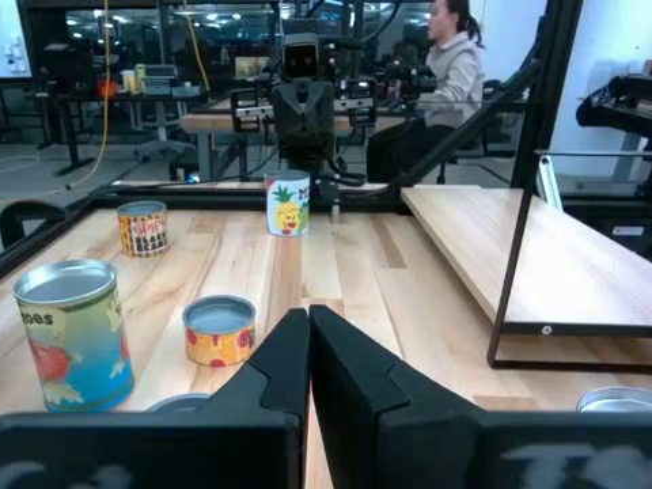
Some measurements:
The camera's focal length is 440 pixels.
Operator: What's the forward offset of the can at (x=65, y=292) from the fingertips along the tool axis? No need to be exact.
Robot: 0.17 m
Operator: How much lateral travel brings the tool tip in line with the can at (x=65, y=292)? No need to be exact.
Robot: 0.15 m to the left
